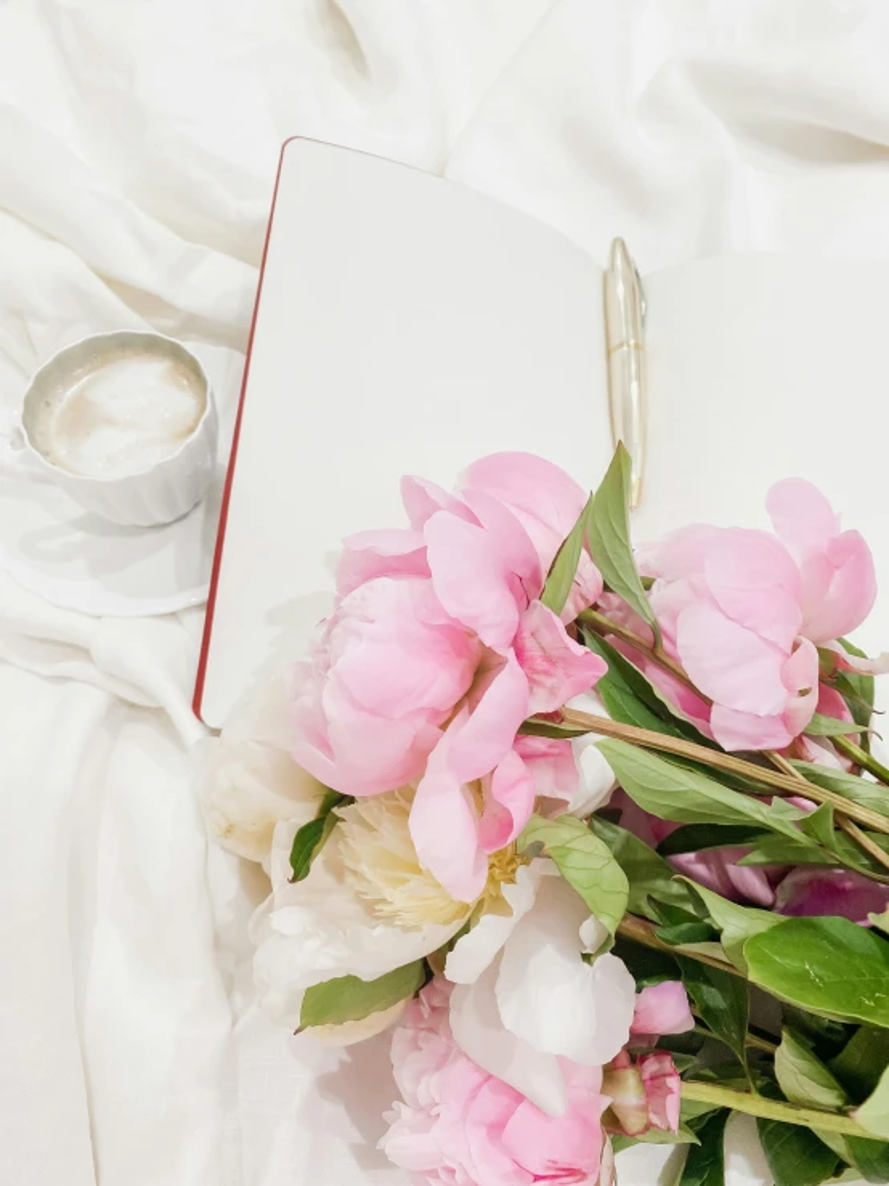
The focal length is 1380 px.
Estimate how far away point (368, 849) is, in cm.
48.7
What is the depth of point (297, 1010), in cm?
52.0
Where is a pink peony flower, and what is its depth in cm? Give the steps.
Position in the image: (451, 662)
Opposite edges: (422, 861), (496, 456)
Size in pixels = sqrt((496 - 422)^2 + (861 - 456)^2) = 412 px
True size: about 13.9 cm
Depth = focal length * true size / size in pixels = 1380 * 13.9 / 412 = 46.6 cm
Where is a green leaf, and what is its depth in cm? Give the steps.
Position in the image: (686, 792)
Opposite edges: (599, 748), (803, 838)
Size in pixels = sqrt((803 - 599)^2 + (838 - 748)^2) = 223 px
True size: about 7.9 cm
Depth = focal length * true size / size in pixels = 1380 * 7.9 / 223 = 48.9 cm
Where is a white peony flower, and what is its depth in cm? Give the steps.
Position in the image: (538, 989)
Opposite edges: (535, 861), (548, 1114)
Size in pixels = sqrt((548 - 535)^2 + (1114 - 861)^2) = 253 px
True size: about 8.9 cm
Depth = focal length * true size / size in pixels = 1380 * 8.9 / 253 = 48.5 cm
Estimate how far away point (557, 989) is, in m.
0.48
